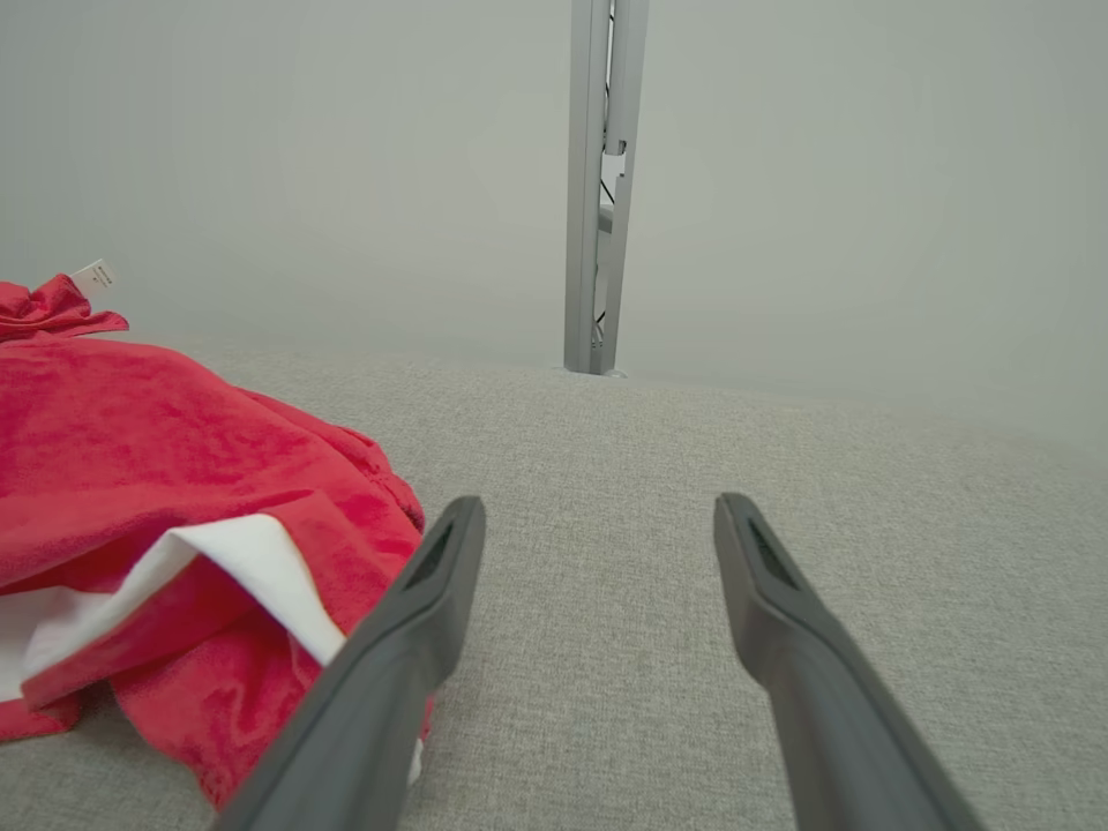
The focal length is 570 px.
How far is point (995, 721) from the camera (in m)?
0.19
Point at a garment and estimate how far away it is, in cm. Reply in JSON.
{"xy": [82, 439], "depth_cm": 19.9}
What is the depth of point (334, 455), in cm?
20.5
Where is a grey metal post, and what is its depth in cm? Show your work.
Position in the image: (596, 185)
Edges: (568, 183), (631, 188)
Size in pixels = √((631 − 568)² + (188 − 183)²) = 63 px
Real size ≈ 6.9 cm
Depth = focal length × real size ÷ size in pixels = 570 × 6.9 ÷ 63 = 62.4 cm
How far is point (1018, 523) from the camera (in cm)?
29.2
